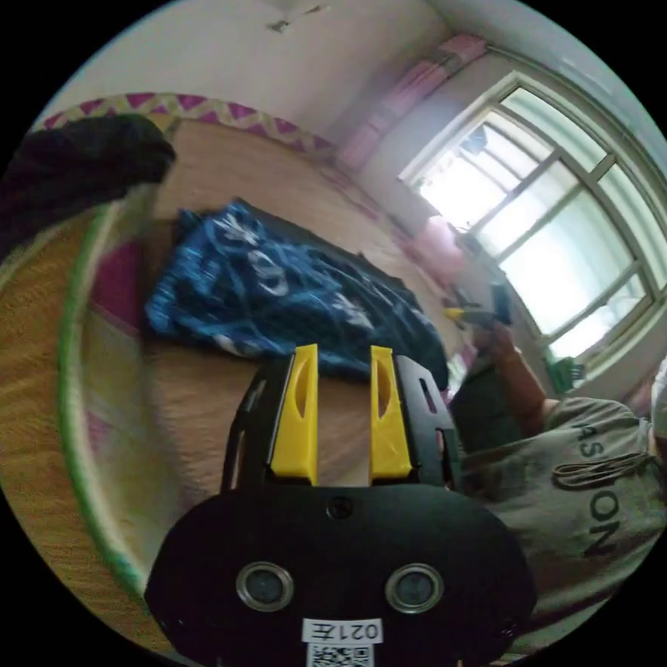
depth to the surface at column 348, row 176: 1.79 m.
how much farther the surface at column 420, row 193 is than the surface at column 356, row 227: 0.70 m.
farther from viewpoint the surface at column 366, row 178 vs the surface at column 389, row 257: The surface at column 366, row 178.
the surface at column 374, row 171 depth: 1.65 m.
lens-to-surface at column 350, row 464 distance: 0.25 m.
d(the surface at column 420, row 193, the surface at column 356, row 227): 1.23 m.
